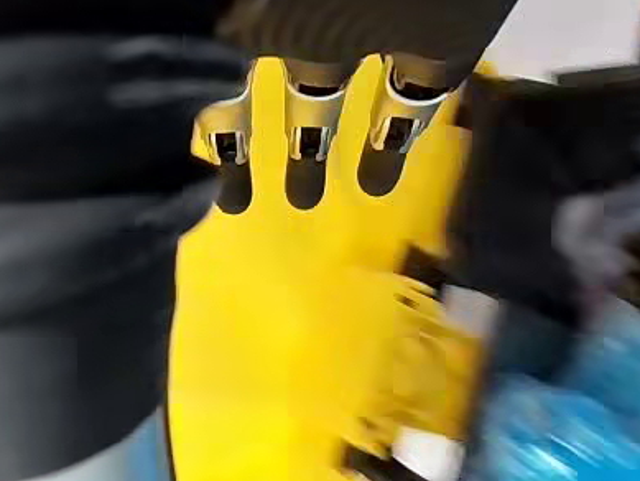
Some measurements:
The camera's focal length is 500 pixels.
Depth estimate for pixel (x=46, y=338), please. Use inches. Pixel (x=46, y=338) sits 2.0 inches from the camera.
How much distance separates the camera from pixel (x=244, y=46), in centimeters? Along the camera's viewing axis, pixel (x=244, y=46) is 7.1 centimeters out.
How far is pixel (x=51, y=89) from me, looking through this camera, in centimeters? Pixel (x=51, y=89) has a depth from the camera of 4.4 centimeters.
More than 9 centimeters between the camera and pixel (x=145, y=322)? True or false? False.
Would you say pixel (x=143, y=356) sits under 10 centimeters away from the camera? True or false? True.
